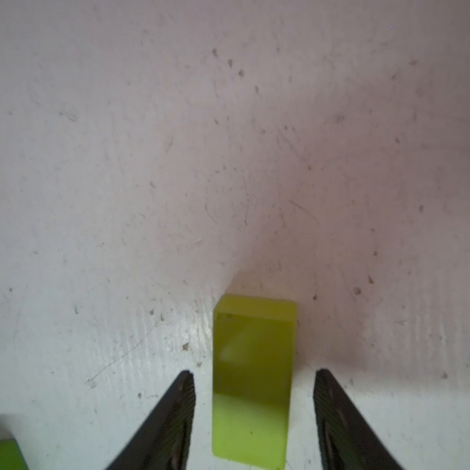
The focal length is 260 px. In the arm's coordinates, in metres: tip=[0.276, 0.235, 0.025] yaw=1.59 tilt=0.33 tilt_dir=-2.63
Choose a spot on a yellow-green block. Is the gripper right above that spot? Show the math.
Yellow-green block: pixel (252, 322)
Where the gripper would land: (260, 384)
Gap right in the picture ≈ -0.003 m
Gap up in the picture ≈ 0.023 m
Picture right, in the arm's axes = (cos(yaw), sin(yaw)) = (cos(1.59), sin(1.59)) = (-0.019, 1.000)
Picture up, in the arm's axes = (-sin(yaw), cos(yaw)) = (-1.000, -0.019)
Move = gap right · picture right + gap up · picture up = -0.003 · (-0.019, 1.000) + 0.023 · (-1.000, -0.019) = (-0.023, -0.003) m
Goal = tip + move = (0.276, 0.235) + (-0.023, -0.003) = (0.253, 0.232) m
Length of the move = √((-0.023)² + (-0.003)²) = 0.023 m
Lined up (within 0.02 m)? 0.023 ≥ 0.02, so no
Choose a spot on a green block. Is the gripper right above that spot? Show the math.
Green block: pixel (4, 452)
Where the gripper would land: (260, 384)
Gap right in the picture ≈ -0.137 m
Gap up in the picture ≈ -0.063 m
Picture right, in the arm's axes = (cos(yaw), sin(yaw)) = (cos(1.59), sin(1.59)) = (-0.019, 1.000)
Picture up, in the arm's axes = (-sin(yaw), cos(yaw)) = (-1.000, -0.019)
Move = gap right · picture right + gap up · picture up = -0.137 · (-0.019, 1.000) + (-0.063) · (-1.000, -0.019) = (0.066, -0.136) m
Goal = tip + move = (0.276, 0.235) + (0.066, -0.136) = (0.342, 0.099) m
Length of the move = √(0.066² + (-0.136)²) = 0.151 m
Lined up (within 0.02 m)? 0.151 ≥ 0.02, so no
